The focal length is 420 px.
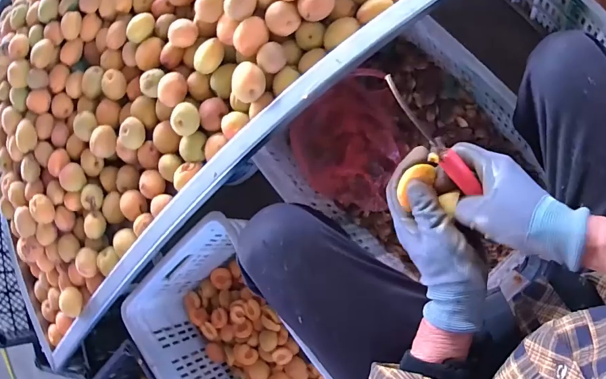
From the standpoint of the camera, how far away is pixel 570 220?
0.872ft

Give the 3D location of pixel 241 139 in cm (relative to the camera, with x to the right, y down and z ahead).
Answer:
(-7.2, -5.6, 47.5)

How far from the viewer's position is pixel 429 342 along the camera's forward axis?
0.34 metres

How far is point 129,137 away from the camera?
0.54m

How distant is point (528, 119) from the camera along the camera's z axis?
1.330 ft

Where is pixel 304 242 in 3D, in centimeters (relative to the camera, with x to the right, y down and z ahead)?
(0.0, 5.2, 41.4)

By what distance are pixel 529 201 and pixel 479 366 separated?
17.7cm

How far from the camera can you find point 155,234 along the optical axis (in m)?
0.52

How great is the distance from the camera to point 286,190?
26.07 inches

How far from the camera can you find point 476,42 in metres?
0.84

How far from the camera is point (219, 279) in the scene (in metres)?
0.91

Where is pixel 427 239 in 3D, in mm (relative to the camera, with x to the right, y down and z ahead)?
(100, 42, 327)

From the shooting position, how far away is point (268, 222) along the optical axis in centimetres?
44.5

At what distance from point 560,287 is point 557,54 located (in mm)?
238
